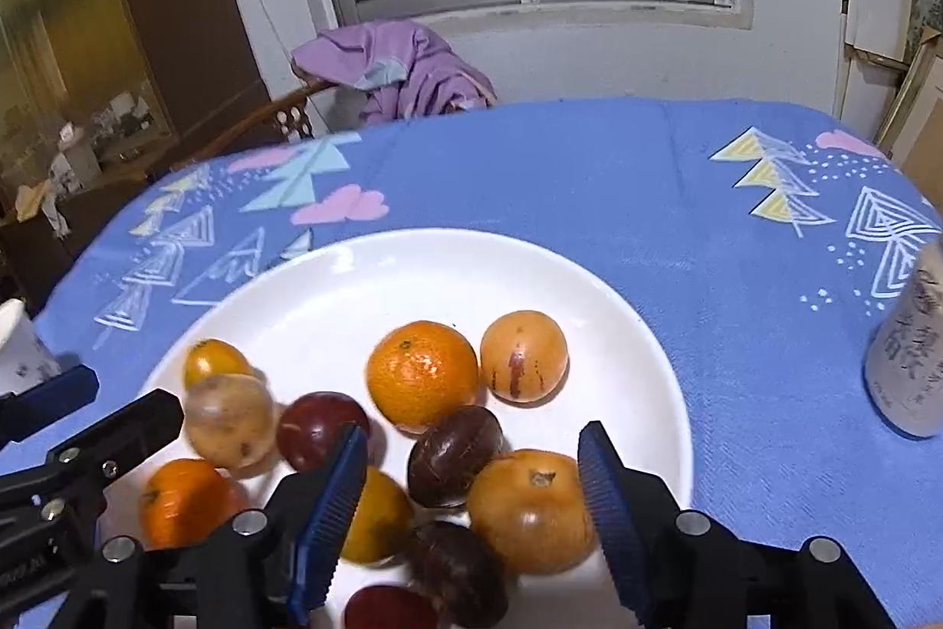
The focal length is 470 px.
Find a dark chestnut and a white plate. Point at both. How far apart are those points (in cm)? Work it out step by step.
Dark chestnut: at (452, 452), depth: about 15.4 cm
White plate: at (307, 324), depth: about 25.7 cm
Gap in the image plane: about 9.6 cm
Depth gap = 25.7 - 15.4 = 10.3 cm
Straight-line distance = sqrt(gap in the image plane^2 + depth gap^2) = sqrt(9.6^2 + 10.3^2) = 14.1 cm
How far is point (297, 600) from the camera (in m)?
0.06
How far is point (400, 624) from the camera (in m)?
0.12
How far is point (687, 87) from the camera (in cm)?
106.3
